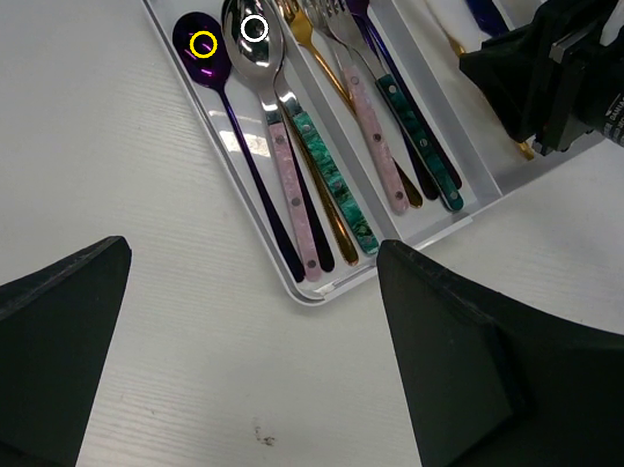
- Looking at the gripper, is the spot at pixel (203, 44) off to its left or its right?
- Left for the spot at pixel (203, 44).
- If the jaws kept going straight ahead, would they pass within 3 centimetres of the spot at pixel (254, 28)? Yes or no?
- no
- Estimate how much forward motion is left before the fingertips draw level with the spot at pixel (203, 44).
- Still 20.5 centimetres.
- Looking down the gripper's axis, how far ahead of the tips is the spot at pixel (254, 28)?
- Close to 21.1 centimetres.
